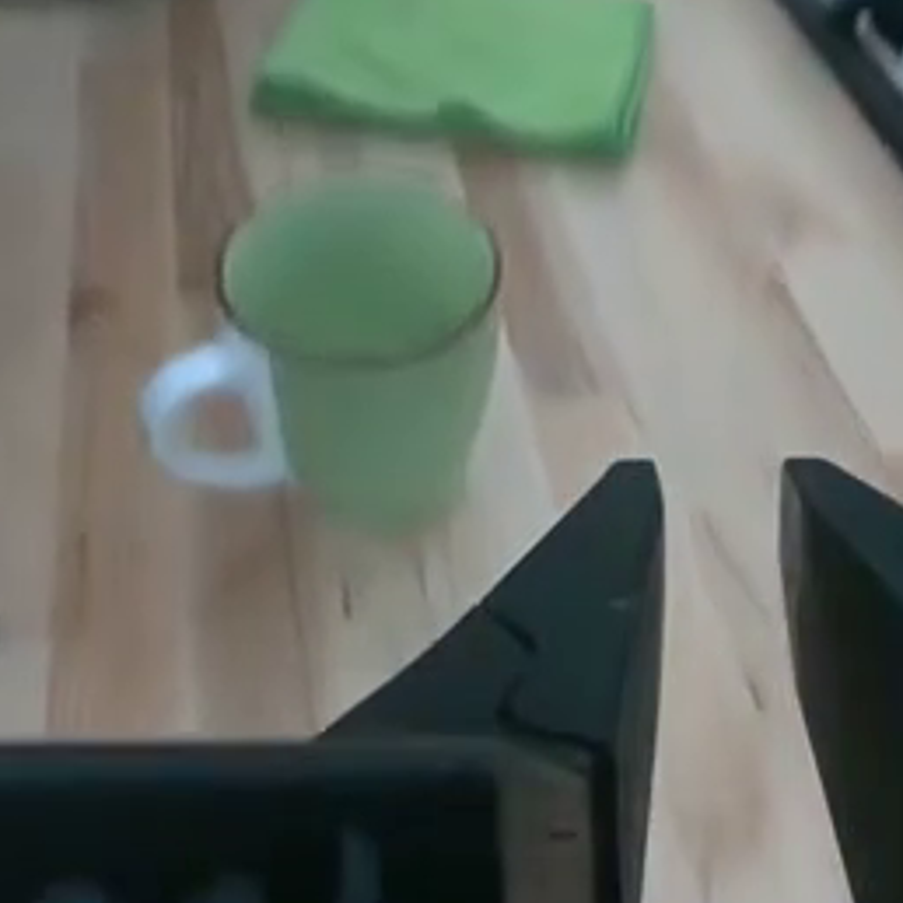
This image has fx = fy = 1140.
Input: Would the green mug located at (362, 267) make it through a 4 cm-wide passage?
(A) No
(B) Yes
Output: A
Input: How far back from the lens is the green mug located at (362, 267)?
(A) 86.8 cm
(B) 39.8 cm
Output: B
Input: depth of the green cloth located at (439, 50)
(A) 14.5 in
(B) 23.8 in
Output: B
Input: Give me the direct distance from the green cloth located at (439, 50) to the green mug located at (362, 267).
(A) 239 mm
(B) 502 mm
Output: A
